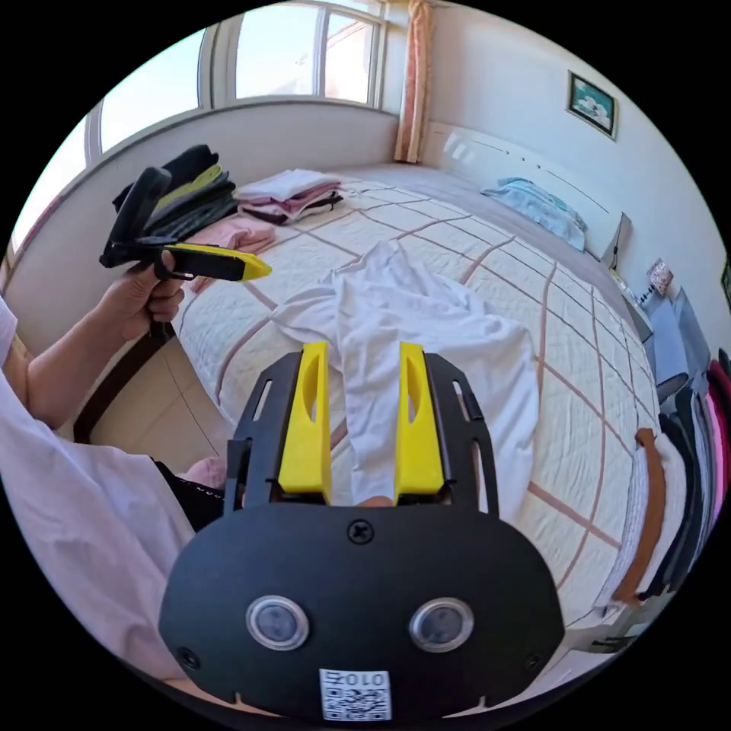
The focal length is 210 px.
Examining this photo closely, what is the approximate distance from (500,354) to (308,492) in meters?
0.301

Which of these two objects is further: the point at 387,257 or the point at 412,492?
the point at 387,257

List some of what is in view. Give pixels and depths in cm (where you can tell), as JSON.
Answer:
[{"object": "quilted bedspread", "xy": [563, 358]}, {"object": "white short sleeve shirt", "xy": [426, 335], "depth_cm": 27.4}]

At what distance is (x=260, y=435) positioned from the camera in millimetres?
71

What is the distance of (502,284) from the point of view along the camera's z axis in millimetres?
385

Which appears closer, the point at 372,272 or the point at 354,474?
the point at 354,474

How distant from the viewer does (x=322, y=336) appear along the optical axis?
0.270m

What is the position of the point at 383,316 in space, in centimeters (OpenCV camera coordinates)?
(2.4, -7.6, 28.6)

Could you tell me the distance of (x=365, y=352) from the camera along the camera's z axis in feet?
0.835

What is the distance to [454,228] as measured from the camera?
527 mm

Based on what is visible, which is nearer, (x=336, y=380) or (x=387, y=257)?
(x=336, y=380)

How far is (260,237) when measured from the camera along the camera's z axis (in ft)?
1.224

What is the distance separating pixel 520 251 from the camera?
20.41 inches

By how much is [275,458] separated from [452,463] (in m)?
0.060

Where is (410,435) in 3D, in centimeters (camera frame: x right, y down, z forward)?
(1.6, 2.2, 7.3)

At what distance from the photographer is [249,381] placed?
254 millimetres

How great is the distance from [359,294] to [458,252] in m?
0.308

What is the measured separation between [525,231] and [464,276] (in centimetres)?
76.7
